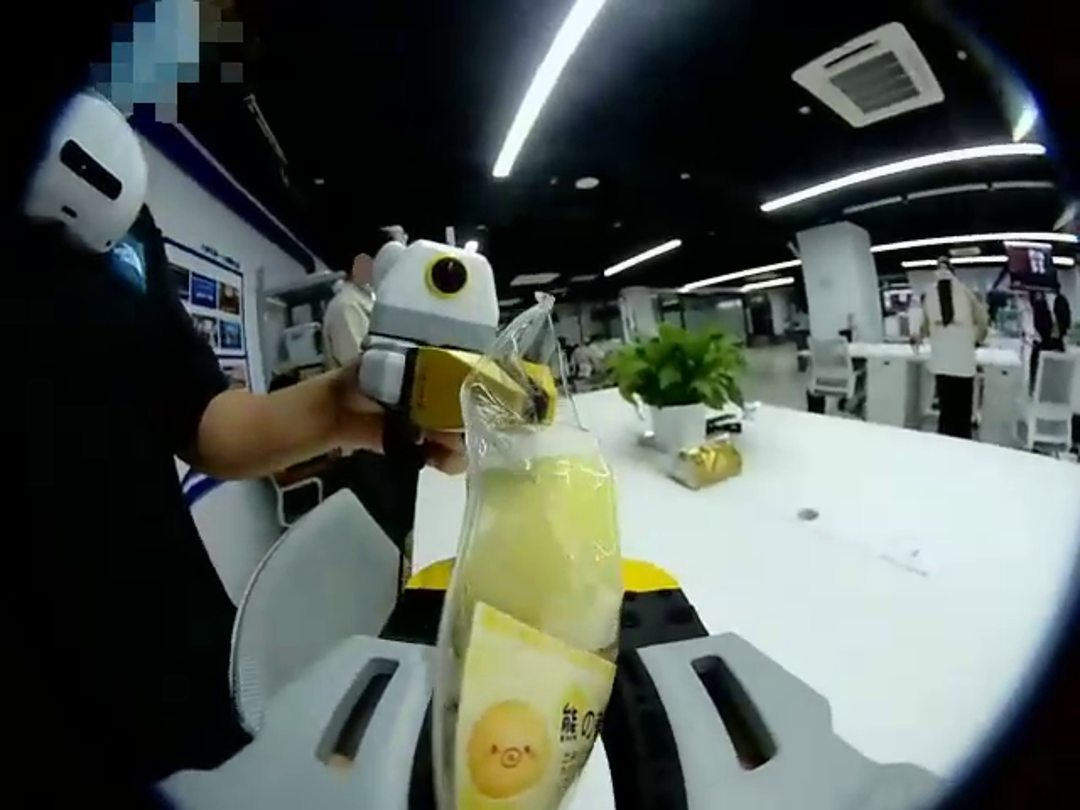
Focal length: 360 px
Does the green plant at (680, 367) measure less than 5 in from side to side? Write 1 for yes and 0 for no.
0
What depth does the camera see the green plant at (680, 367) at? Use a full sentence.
From the viewpoint of this photo, the green plant at (680, 367) is 77 cm away.
